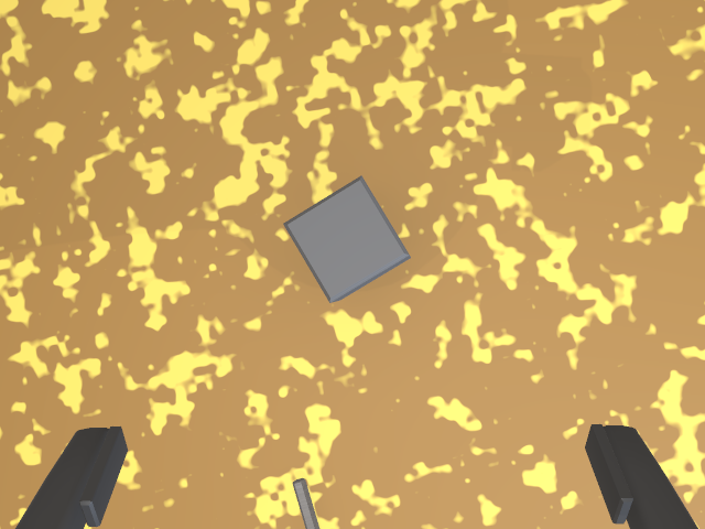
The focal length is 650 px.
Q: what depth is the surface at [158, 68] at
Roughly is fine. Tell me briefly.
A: About 24 centimeters.
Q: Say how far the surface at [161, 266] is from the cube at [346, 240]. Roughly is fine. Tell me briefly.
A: Best guess: 8 centimeters.
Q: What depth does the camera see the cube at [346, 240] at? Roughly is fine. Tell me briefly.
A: Somewhere near 20 centimeters.
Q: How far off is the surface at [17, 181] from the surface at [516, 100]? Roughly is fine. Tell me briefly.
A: Straight line: 18 centimeters.
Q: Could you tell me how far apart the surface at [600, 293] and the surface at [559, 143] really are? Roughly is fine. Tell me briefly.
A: ~5 centimeters
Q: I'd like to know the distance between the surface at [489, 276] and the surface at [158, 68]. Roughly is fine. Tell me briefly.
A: It's about 14 centimeters.
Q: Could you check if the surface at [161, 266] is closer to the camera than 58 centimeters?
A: Yes.
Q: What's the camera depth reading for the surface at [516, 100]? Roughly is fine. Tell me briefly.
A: Close to 22 centimeters.
